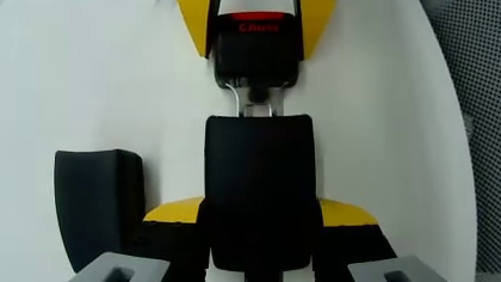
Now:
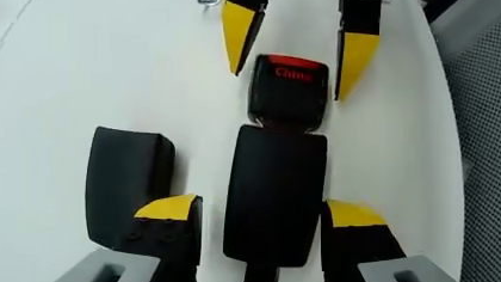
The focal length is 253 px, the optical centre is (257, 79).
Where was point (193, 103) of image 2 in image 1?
[157, 101]
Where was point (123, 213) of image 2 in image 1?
[100, 239]
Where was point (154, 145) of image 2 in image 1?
[115, 162]
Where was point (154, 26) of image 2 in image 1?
[109, 24]
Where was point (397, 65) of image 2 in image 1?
[380, 26]
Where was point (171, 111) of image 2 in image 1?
[135, 115]
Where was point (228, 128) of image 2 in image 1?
[198, 124]
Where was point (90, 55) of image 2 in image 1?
[49, 68]
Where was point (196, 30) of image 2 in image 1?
[152, 20]
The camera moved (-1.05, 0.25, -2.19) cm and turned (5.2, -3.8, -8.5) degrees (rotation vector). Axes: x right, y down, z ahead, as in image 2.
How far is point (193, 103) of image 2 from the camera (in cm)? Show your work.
Same point in image 1: (157, 101)
Lens distortion: too large to triangulate
Depth by eye ≈ 17.7 cm
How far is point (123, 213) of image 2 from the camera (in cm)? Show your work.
Same point in image 1: (100, 239)
Lens distortion: too large to triangulate
Depth by eye ≈ 11.1 cm
